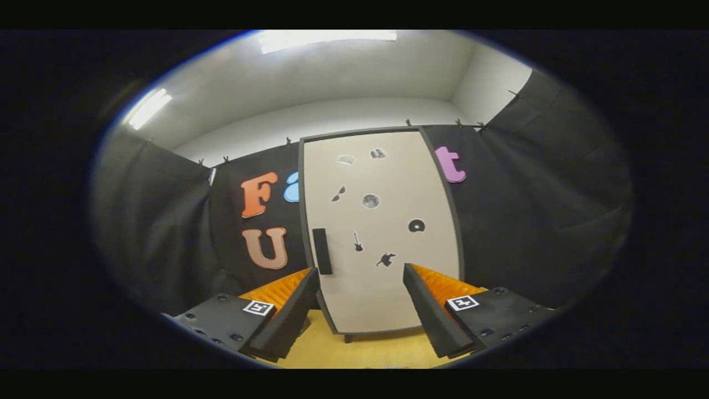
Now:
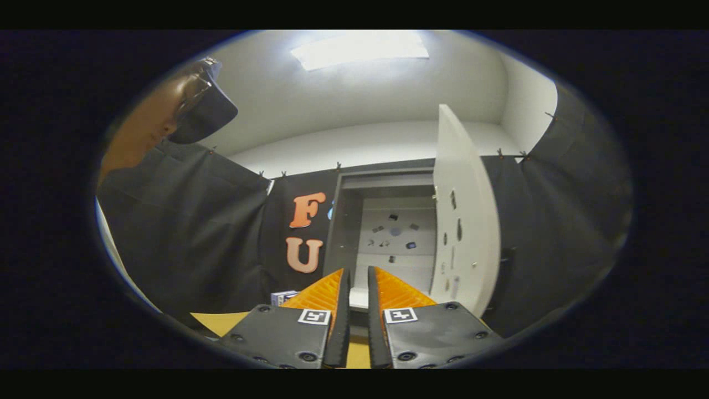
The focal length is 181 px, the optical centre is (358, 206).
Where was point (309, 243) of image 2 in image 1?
[269, 232]
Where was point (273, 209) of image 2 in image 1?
[220, 200]
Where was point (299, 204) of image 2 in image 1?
[248, 190]
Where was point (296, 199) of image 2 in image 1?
[243, 185]
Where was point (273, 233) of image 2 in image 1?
[226, 227]
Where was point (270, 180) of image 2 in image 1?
[211, 169]
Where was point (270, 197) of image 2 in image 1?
[214, 187]
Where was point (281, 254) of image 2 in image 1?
[241, 251]
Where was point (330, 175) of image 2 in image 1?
[280, 152]
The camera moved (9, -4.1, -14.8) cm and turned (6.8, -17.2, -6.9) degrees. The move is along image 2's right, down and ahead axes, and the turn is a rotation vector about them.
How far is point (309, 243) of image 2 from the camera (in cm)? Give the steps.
Match in image 1: (269, 232)
Lens distortion: too large to triangulate
Depth by eye ≈ 115.5 cm
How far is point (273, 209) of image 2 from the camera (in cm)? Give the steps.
Match in image 1: (220, 200)
Lens distortion: too large to triangulate
Depth by eye ≈ 140.2 cm
